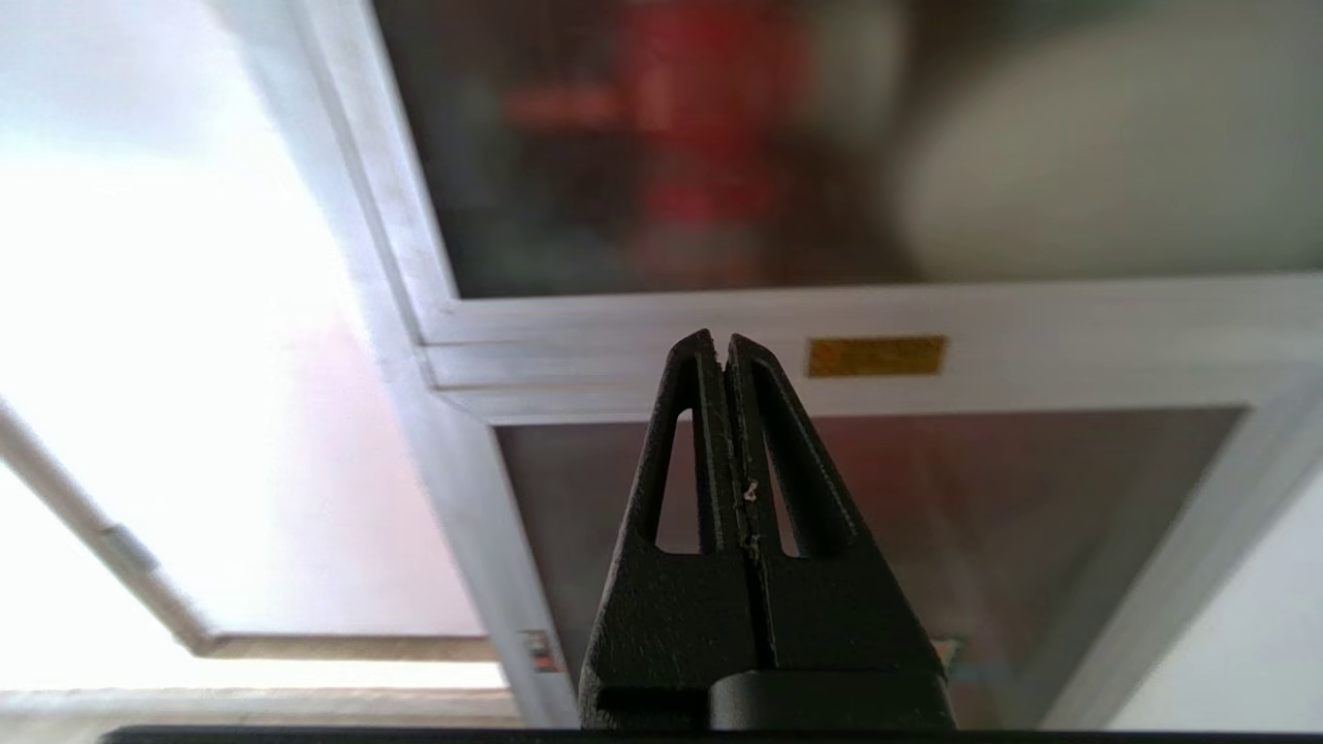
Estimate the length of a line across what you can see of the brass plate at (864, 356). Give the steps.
Physical span ≈ 9.3 cm
Edges: (807, 358), (944, 355)
Apparent span = √((944 − 807)² + (358 − 355)²) = 137 px
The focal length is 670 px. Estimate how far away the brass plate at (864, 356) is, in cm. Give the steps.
Distance from the camera = focal length × physical span / apparent span = 670 × 9.3 / 137 = 45.5 cm
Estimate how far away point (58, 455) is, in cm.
89.5
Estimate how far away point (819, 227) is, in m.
0.399
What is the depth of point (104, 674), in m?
1.220
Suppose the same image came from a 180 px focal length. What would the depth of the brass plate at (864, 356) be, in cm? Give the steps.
Distance from the camera = focal length × physical span / apparent span = 180 × 9.3 / 137 = 12.2 cm
